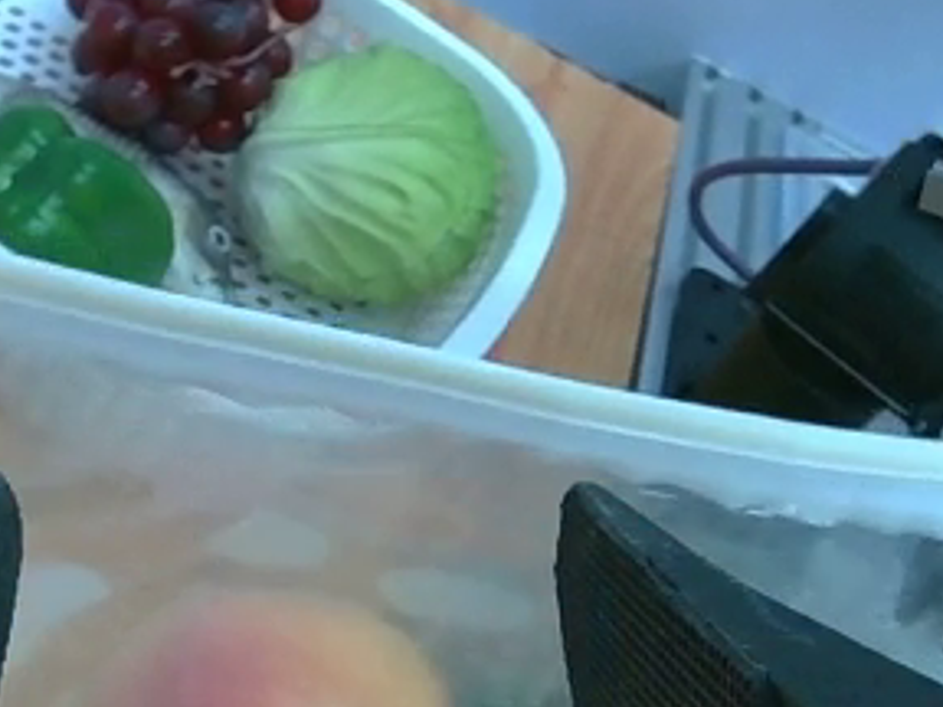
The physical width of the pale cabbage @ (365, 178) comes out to 9.1 cm.
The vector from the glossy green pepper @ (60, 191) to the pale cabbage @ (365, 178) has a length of 12.3 cm.
